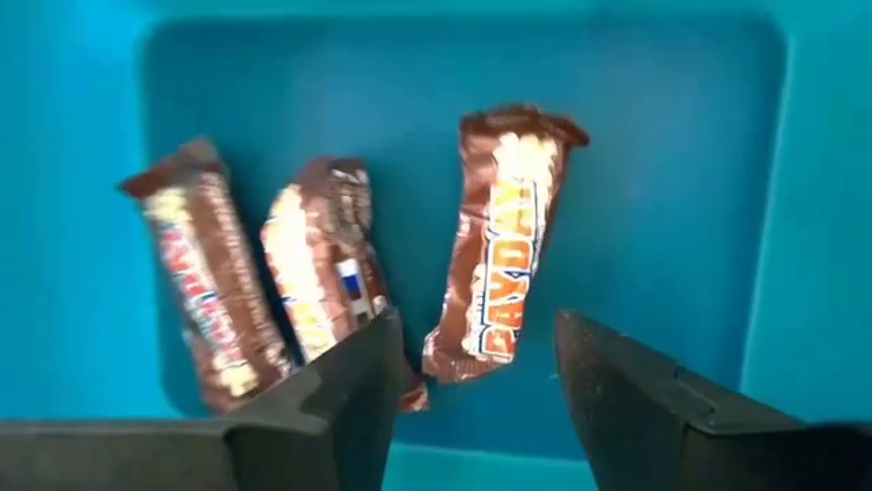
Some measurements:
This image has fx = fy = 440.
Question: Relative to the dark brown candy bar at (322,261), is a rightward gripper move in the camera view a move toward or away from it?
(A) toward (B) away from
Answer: B

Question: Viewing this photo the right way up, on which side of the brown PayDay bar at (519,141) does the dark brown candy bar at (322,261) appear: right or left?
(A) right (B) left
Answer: B

